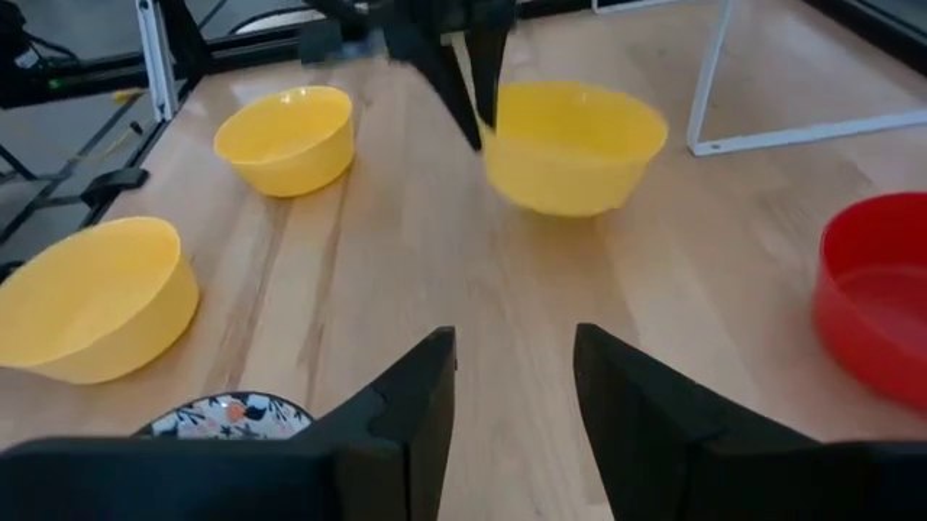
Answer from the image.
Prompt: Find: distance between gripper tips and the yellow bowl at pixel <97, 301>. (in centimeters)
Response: Approx. 36.0 cm.

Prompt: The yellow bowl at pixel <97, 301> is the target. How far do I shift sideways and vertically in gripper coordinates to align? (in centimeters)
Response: 27.9 cm left; 9.0 cm down.

